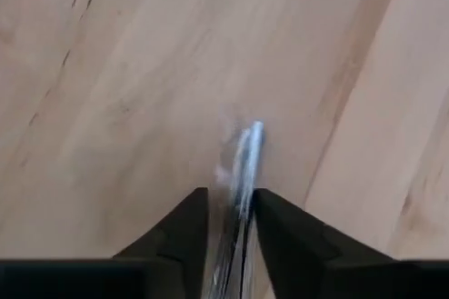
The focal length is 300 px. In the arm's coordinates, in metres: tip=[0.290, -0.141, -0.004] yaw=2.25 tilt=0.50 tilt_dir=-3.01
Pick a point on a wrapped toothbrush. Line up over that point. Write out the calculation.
Wrapped toothbrush: pixel (242, 183)
Spot straight below the gripper: (232, 203)
Error right in the picture ~ 0.003 m
Error up in the picture ~ 0.007 m
Picture right, in the arm's axes = (cos(yaw), sin(yaw)) = (cos(2.25), sin(2.25)) = (-0.628, 0.778)
Picture up, in the arm's axes = (-sin(yaw), cos(yaw)) = (-0.778, -0.628)
Move = error right * picture right + error up * picture up = 0.003 * (-0.628, 0.778) + 0.007 * (-0.778, -0.628) = (-0.007, -0.002) m
New position = tip + move = (0.290, -0.141) + (-0.007, -0.002) = (0.283, -0.143) m
Length of the move = sqrt((-0.007)**2 + (-0.002)**2) = 0.007 m
Lined up before moving (within 0.02 m)? 0.007 < 0.02, so yes
